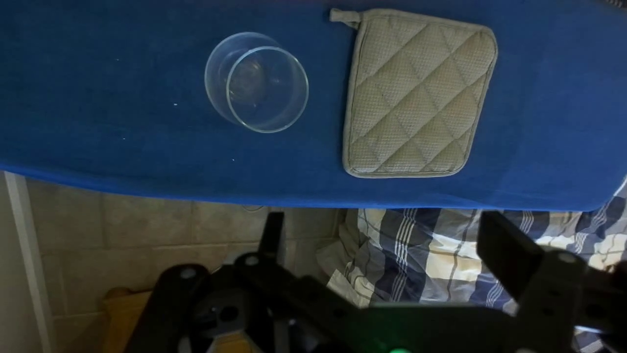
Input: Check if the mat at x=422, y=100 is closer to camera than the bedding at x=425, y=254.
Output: Yes
